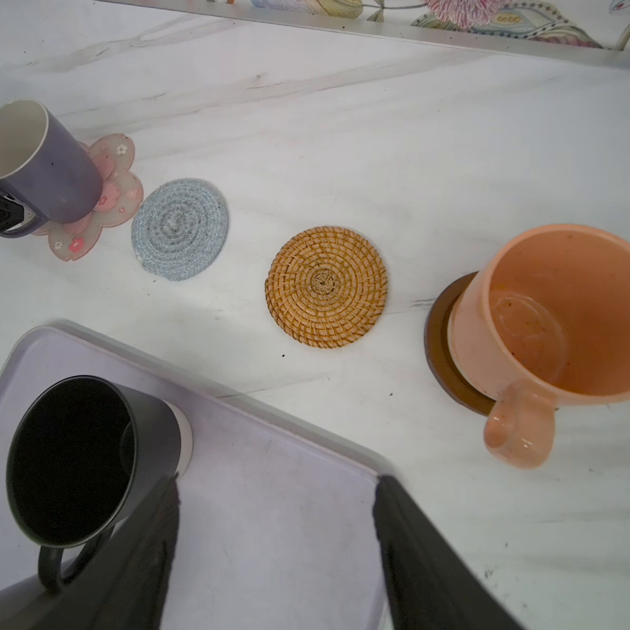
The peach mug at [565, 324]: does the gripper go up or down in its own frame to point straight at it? Down.
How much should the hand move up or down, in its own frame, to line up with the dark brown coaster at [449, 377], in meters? Down by 0.080 m.
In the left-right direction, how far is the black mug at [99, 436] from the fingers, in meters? Left by 0.139 m.
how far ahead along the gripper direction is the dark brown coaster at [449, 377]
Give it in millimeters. 156 mm.
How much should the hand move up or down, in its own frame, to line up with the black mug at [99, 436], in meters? Down by 0.124 m.
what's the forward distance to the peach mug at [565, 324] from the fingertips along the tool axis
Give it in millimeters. 156 mm.
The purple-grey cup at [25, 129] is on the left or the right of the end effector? Left.
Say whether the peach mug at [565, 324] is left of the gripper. No.
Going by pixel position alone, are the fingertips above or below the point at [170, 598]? Above.
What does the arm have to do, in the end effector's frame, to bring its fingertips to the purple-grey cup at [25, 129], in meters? Left by 0.261 m, then up by 0.073 m, then forward by 0.335 m.
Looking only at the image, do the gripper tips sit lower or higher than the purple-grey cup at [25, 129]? Lower.
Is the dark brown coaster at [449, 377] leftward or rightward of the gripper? Right.
